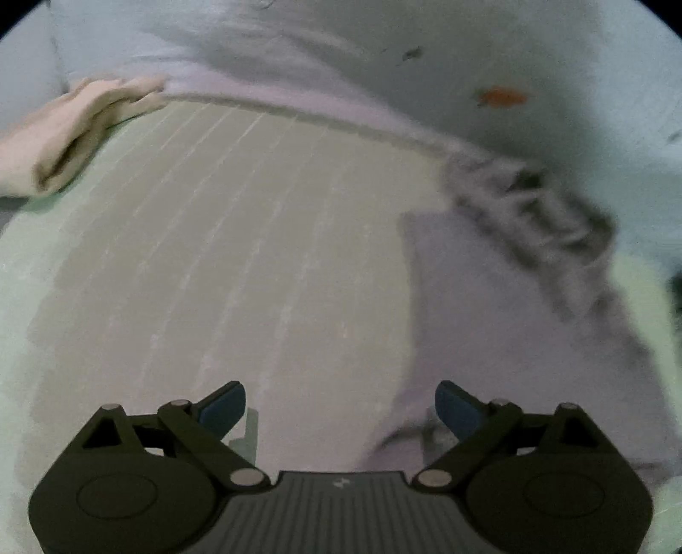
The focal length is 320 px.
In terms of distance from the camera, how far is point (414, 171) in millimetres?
314

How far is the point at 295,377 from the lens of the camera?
0.185m

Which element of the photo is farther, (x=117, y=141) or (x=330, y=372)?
(x=117, y=141)

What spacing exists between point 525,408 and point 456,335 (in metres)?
0.079

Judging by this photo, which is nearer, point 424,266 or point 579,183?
point 424,266

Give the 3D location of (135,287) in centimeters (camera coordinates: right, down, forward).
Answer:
(-14.1, -1.6, 18.6)

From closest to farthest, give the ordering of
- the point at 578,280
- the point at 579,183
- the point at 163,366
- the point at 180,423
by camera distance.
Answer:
the point at 180,423, the point at 163,366, the point at 578,280, the point at 579,183

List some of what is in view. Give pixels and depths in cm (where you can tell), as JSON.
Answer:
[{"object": "green checked sheet", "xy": [222, 263], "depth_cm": 21.0}, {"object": "cream folded cloth", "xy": [71, 131]}, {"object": "grey hoodie", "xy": [503, 324], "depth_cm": 23.1}, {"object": "pale carrot-print bedding", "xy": [469, 55], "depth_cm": 26.3}]

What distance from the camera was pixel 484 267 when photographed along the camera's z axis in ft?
0.842

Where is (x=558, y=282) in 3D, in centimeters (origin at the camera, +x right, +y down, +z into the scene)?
(22.2, -2.8, 26.7)

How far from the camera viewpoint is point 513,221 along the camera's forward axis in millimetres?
275

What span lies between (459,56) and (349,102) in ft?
0.514

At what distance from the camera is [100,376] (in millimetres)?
153

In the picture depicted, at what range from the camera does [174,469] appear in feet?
0.188

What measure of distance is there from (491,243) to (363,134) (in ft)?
0.633

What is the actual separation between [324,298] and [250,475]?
162 millimetres

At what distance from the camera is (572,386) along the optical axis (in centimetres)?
21.8

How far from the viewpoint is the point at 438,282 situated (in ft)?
0.784
